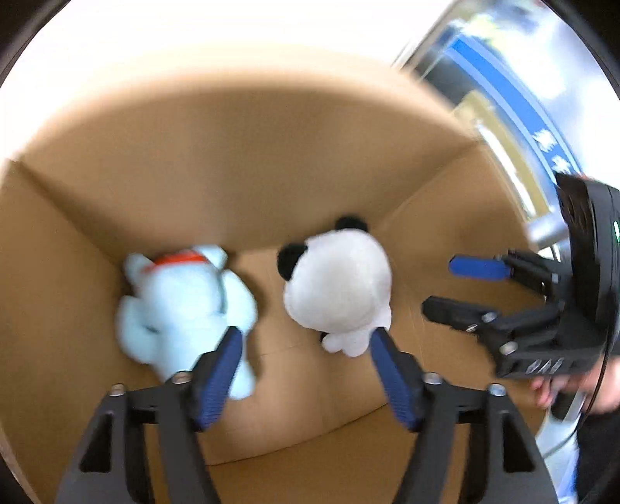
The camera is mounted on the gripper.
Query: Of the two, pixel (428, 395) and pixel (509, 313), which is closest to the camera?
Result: Looks like pixel (428, 395).
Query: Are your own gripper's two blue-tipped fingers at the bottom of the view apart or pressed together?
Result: They are apart, with a wide gap between them.
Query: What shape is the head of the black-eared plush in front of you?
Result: Round, like a ball
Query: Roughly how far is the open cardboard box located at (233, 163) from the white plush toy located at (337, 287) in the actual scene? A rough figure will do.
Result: I'd say 20 cm.
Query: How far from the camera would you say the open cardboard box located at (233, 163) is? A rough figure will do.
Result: I'd say 18 cm.
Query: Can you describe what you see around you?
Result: I'm looking down into a brown cardboard box that holds two plush toys, a light blue one with a red band and a white one with black ears. My two blue-tipped fingers reach in from the bottom of the view. Another black gripper is at the right, with part of a person's hand near it.
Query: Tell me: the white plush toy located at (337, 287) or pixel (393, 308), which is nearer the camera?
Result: Should be the white plush toy located at (337, 287).
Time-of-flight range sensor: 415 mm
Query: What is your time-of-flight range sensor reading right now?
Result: My time-of-flight range sensor reads 415 mm.
